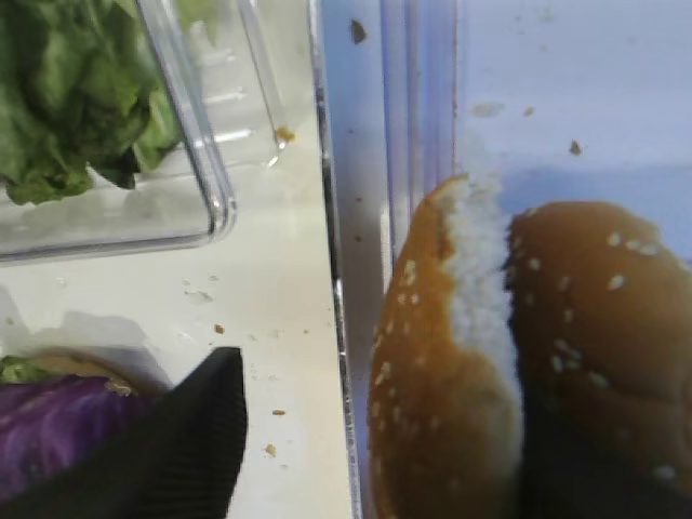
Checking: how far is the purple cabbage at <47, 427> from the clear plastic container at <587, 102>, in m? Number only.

0.210

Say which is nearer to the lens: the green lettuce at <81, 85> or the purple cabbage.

green lettuce

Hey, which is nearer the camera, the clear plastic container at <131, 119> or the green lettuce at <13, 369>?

clear plastic container

